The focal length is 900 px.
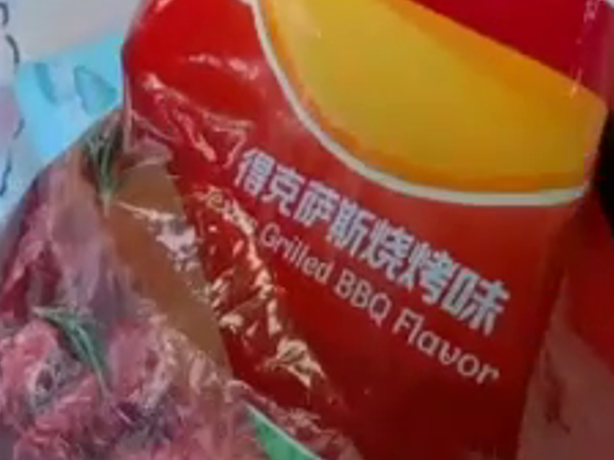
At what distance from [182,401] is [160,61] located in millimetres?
47

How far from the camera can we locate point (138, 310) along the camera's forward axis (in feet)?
0.401

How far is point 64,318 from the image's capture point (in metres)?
0.126

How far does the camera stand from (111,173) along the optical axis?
12.8cm

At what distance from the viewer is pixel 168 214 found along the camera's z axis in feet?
0.404

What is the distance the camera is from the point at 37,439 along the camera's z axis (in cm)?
12.7

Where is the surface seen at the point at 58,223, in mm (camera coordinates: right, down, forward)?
(-37, -1, 130)

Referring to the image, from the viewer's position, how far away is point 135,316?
12.2cm

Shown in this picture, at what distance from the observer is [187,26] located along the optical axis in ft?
0.405

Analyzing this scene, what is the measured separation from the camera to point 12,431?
129 millimetres

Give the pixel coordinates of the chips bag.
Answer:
(412, 187)

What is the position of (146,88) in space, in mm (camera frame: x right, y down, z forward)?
(-23, -20, 126)
